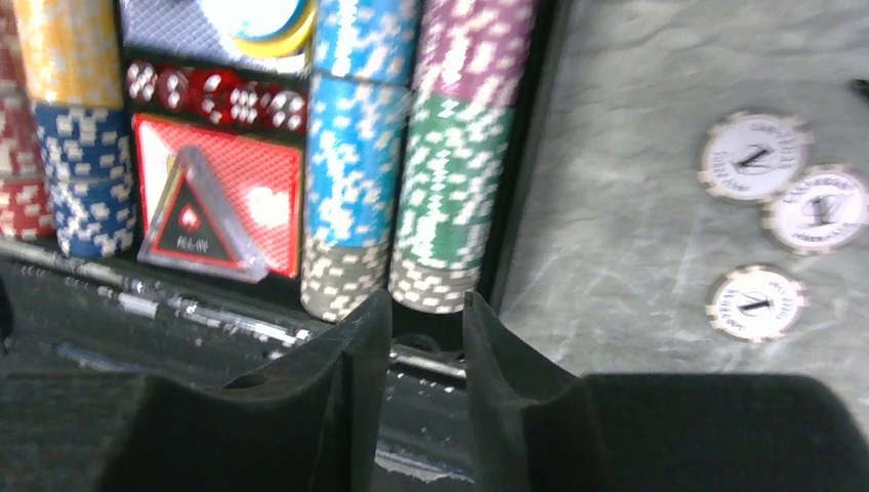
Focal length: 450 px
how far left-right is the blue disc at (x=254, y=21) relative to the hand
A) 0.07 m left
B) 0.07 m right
A
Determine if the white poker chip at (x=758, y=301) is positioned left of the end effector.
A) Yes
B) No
B
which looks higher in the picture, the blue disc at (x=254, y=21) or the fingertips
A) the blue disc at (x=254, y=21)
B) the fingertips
A
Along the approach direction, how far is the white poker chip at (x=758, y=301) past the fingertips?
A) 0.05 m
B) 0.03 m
B
